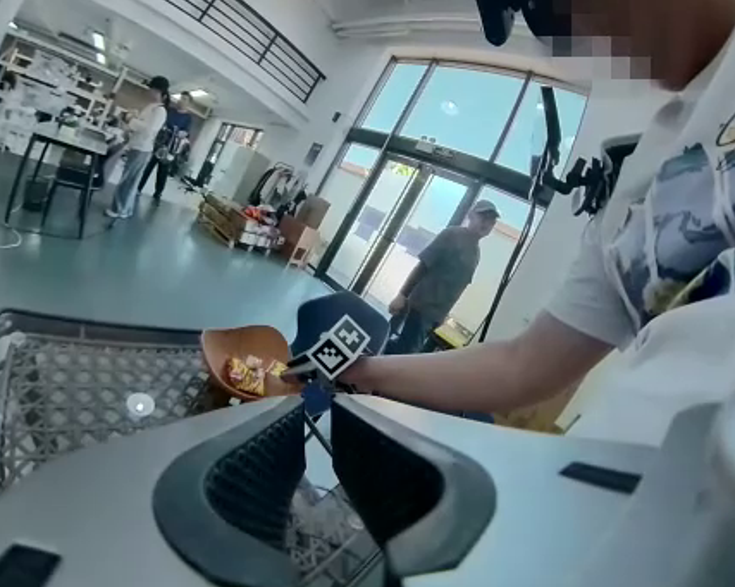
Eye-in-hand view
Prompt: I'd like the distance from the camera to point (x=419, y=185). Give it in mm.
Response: 3742 millimeters

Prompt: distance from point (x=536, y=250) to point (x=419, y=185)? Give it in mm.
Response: 1873 millimeters

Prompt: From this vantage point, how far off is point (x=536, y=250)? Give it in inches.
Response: 110.0 inches

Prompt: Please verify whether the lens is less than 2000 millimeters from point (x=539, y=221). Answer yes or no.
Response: no

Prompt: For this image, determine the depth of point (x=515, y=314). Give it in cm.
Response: 284.9 centimeters

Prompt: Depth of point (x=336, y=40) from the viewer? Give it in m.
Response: 3.728 meters

